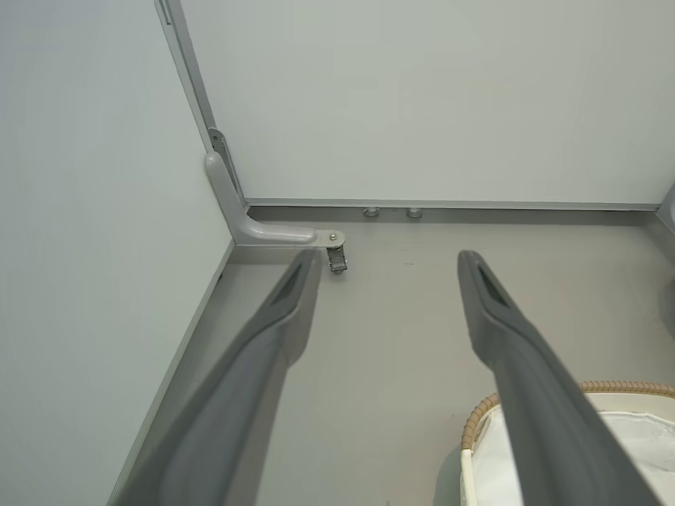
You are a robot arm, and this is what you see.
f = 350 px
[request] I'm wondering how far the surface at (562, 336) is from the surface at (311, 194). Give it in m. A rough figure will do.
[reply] 0.51
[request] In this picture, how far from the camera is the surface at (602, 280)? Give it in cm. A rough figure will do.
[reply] 59
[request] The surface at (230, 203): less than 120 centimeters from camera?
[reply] yes
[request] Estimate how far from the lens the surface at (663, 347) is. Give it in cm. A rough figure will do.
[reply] 49
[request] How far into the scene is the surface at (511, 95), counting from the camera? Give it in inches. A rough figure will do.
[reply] 21
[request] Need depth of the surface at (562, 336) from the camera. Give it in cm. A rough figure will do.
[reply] 52
